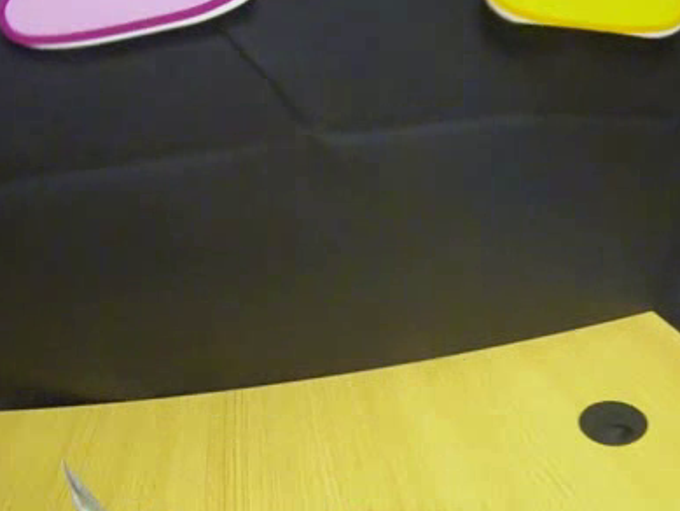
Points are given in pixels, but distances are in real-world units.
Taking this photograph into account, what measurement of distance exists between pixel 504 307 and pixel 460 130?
7.44 inches

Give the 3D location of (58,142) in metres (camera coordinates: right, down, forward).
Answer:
(-0.174, -0.083, 0.316)

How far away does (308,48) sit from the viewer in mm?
323

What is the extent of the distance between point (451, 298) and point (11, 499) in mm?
408

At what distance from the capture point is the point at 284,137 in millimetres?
352

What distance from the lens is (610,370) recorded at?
453 mm

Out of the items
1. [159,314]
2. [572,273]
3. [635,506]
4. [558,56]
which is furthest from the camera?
[572,273]

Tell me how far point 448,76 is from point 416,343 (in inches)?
10.24

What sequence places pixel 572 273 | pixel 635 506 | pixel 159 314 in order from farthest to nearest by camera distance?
pixel 572 273, pixel 159 314, pixel 635 506

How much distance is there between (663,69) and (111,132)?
1.323ft

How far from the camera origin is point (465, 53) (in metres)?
0.343

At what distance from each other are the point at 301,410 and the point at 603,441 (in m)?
0.251

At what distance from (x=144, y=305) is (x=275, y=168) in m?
0.158

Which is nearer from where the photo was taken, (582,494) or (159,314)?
(582,494)

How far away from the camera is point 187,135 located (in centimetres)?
33.6

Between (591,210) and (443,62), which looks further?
(591,210)

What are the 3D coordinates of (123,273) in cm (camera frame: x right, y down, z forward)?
(-15.6, 1.5, 38.6)

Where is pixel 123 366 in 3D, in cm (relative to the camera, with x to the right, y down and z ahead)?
(-18.4, 10.8, 44.9)

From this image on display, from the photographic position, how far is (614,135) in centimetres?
39.2

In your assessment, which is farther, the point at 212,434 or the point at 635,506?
the point at 212,434

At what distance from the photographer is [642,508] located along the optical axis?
0.987ft

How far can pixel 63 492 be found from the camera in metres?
0.369

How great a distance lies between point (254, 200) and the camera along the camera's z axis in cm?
37.3
